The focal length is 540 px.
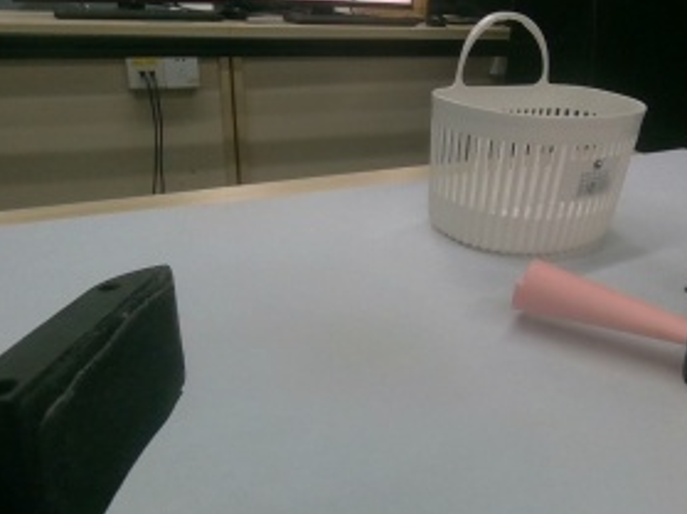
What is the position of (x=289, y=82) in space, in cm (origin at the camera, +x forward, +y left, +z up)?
(151.4, 15.0, 49.3)

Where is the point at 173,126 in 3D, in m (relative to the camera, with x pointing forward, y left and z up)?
(1.434, 0.444, 0.344)

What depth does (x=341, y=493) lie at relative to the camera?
19.7 centimetres

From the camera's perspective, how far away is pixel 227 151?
1522 mm

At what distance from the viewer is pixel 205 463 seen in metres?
0.210

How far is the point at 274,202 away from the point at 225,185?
1.158 m

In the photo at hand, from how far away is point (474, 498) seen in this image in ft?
0.637

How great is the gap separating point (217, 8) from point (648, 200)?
5.034 ft

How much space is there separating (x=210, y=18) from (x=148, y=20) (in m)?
0.188

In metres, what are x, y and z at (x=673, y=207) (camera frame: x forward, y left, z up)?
(0.464, -0.300, 0.045)

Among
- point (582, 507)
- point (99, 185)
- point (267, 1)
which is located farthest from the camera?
point (267, 1)

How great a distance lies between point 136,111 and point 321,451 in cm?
134.0

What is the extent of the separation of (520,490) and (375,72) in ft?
5.023

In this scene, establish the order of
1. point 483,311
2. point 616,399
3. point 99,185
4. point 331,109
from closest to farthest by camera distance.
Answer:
point 616,399 → point 483,311 → point 99,185 → point 331,109

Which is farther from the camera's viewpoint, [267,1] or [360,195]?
[267,1]

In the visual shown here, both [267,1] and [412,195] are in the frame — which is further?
[267,1]

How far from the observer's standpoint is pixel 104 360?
0.070m

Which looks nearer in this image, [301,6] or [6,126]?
[6,126]

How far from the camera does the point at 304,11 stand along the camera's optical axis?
5.725 feet

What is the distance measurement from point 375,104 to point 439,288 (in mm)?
1393

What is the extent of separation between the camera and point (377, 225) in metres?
0.416

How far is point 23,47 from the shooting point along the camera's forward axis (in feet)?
4.001

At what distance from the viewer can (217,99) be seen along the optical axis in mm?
1448
